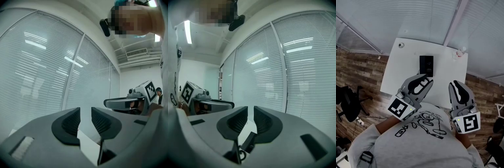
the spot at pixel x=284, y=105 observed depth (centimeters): 37
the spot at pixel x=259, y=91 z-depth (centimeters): 62
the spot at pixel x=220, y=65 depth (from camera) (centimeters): 244
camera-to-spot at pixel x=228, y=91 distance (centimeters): 129
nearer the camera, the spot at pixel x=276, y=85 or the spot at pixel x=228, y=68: spot at pixel x=276, y=85
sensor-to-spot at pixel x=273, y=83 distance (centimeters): 50
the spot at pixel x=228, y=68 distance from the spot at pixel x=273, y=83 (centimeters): 138
